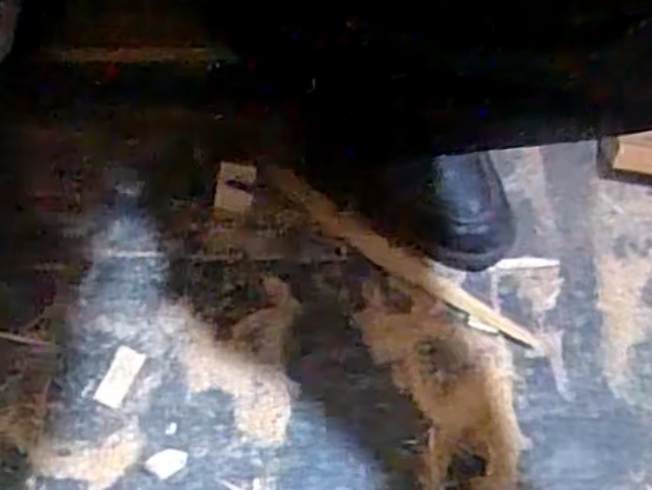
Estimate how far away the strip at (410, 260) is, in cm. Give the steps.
Edge pixels: (262, 170), (532, 348)
Actual span ≈ 22.2 cm
Span in pixels = sqrt((532 - 262)^2 + (348 - 170)^2) = 323 px
Focal length ≈ 860 px
Depth = focal length * actual span / span in pixels = 860 * 22.2 / 323 = 59.1 cm
